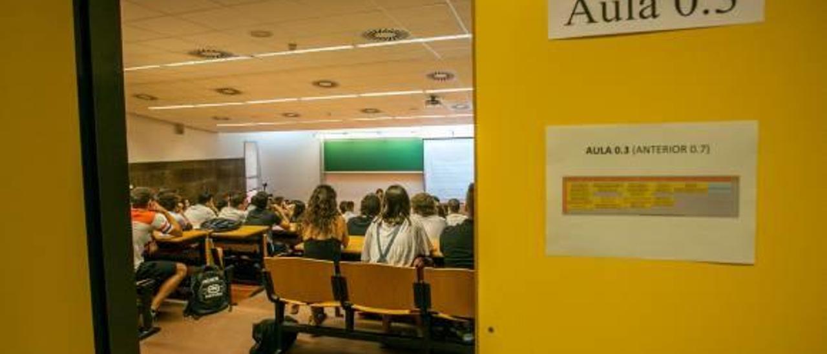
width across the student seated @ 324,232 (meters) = 0.38
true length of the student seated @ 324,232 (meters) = 1.15
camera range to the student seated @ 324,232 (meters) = 4.81
